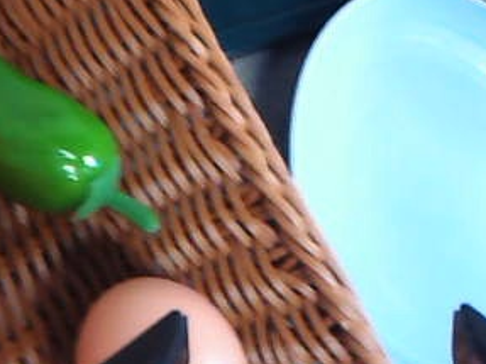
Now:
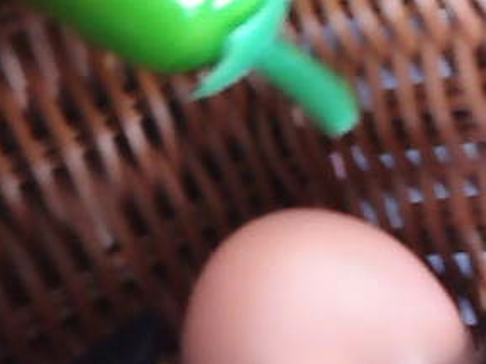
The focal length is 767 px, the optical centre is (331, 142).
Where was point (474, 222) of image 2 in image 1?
[232, 279]
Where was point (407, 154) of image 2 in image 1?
[193, 247]
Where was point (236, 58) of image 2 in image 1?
[95, 198]
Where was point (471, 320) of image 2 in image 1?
[242, 344]
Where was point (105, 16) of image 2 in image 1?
[29, 182]
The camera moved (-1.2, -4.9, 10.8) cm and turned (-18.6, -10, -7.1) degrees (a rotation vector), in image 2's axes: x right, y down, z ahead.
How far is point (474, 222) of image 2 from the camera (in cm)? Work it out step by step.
Same point in image 1: (232, 279)
Lens distortion: small
Corrected for the turn = (232, 279) rotated by (18.6, 10, 7.1) degrees = (367, 23)
Shift in y = 23 - 222 = -199 px
Pixels from centre = 23 - 142 = -119 px
Depth = (focal length * move down - pixels from centre * move ahead) / shift = (767 * (-4.9) - (-119) * 10.8) / (-199) = (-3758.3 - (-1285.2)) / (-199) = -2473.1 / (-199) = 12.4 cm
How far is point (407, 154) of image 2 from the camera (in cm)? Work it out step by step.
Same point in image 1: (193, 247)
Lens distortion: small
Corrected for the turn = (193, 247) rotated by (18.6, 10, 7.1) degrees = (332, -14)
Shift in y = -14 - 154 = -168 px
Pixels from centre = -14 - 142 = -156 px
Depth = (focal length * move down - pixels from centre * move ahead) / shift = (767 * (-4.9) - (-156) * 10.8) / (-168) = (-3758.3 - (-1684.8)) / (-168) = -2073.5 / (-168) = 12.3 cm
